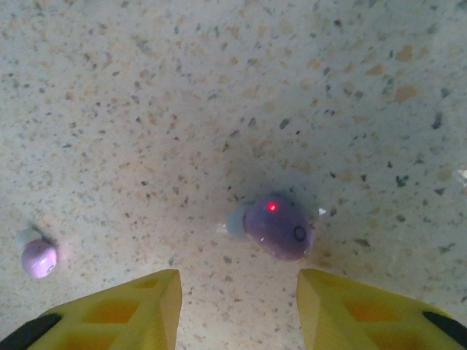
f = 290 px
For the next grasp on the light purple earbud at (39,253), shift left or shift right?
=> left
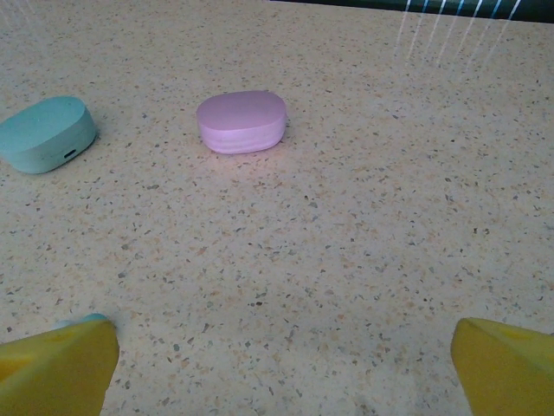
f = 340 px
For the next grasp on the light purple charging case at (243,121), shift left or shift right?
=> left
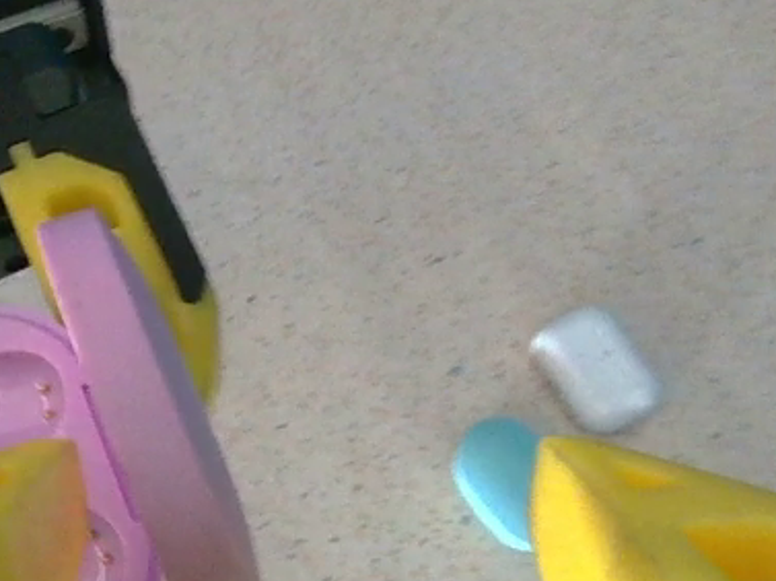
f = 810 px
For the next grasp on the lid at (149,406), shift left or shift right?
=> left
